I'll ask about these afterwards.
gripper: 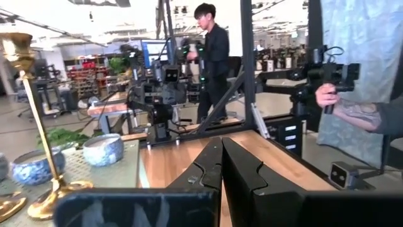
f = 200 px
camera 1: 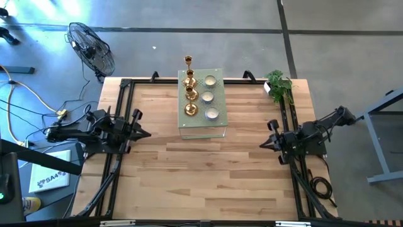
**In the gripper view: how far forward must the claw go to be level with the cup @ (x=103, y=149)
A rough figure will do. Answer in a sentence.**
I'd say 0.18 meters.

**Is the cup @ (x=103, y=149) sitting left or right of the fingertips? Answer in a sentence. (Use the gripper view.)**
I'd say left.

